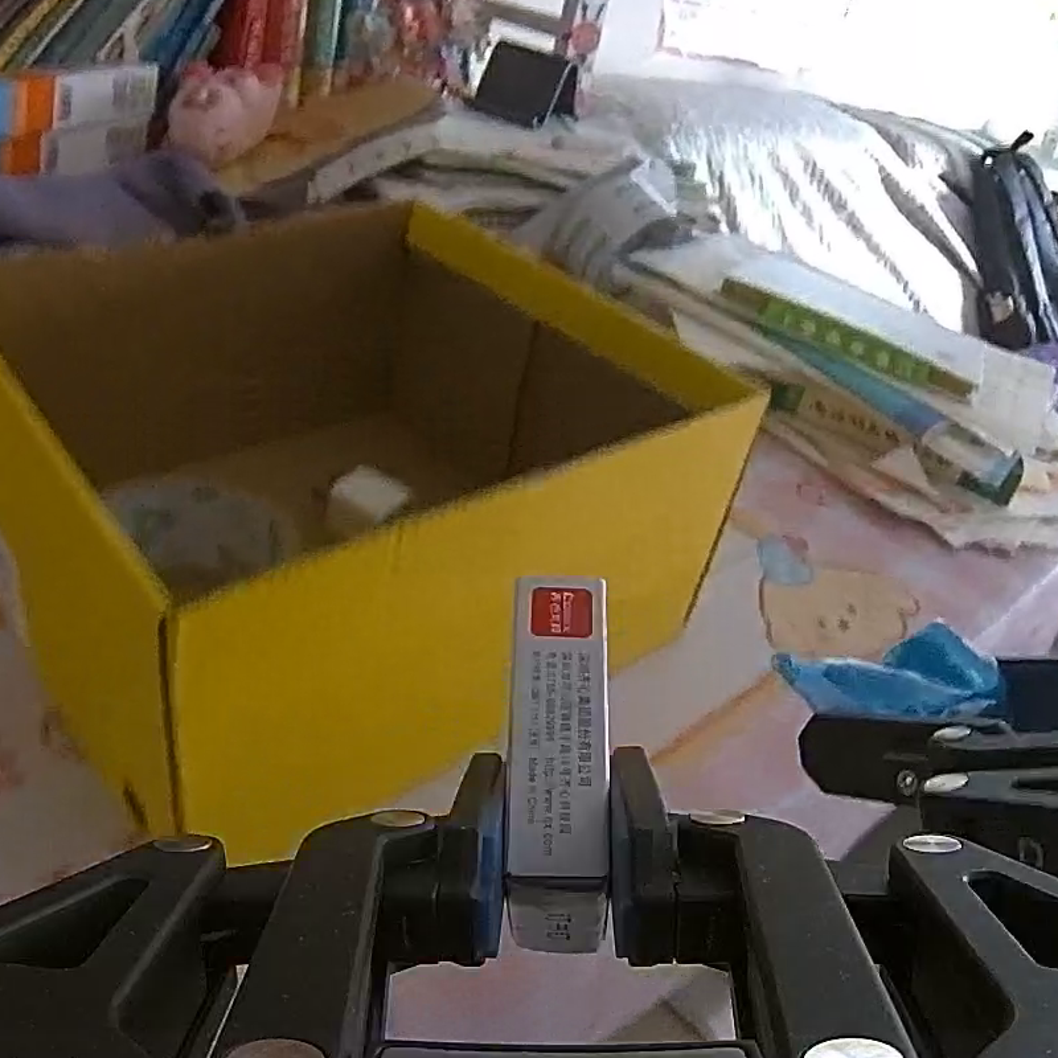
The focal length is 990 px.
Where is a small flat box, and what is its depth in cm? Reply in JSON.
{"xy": [558, 728], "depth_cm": 13.7}
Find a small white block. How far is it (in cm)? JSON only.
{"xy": [363, 497], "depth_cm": 40.9}
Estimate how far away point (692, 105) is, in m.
1.17
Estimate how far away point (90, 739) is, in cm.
28.4
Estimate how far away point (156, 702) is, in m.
0.22
